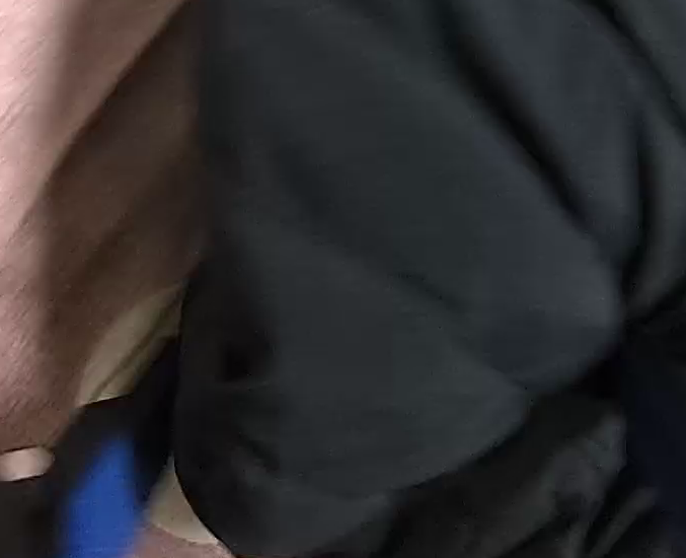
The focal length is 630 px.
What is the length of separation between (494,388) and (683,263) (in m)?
0.039

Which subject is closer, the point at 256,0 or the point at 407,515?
the point at 256,0

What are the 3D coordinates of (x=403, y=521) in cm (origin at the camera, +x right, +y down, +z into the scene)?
(1.0, 4.5, 10.9)

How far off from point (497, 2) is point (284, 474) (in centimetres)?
7.9

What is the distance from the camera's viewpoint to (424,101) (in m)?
0.085

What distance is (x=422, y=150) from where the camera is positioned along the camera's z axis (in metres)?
0.085

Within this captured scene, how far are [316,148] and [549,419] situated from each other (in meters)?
0.061

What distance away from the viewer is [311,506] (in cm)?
9.8

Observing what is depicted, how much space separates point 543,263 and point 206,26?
0.061 meters

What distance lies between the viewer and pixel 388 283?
88mm

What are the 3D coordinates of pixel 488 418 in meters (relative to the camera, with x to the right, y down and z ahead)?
(0.023, 0.023, 0.098)

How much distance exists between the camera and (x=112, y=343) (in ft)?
0.416

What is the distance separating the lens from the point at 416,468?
9.8 centimetres

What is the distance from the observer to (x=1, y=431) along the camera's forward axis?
0.420 ft

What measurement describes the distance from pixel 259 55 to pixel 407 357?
4.8 centimetres

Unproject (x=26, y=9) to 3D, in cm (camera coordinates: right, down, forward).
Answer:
(-6.4, -4.9, 10.3)

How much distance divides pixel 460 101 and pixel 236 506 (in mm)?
73

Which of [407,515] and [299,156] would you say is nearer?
[299,156]

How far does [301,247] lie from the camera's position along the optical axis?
8.6 cm

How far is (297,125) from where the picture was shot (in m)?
0.084
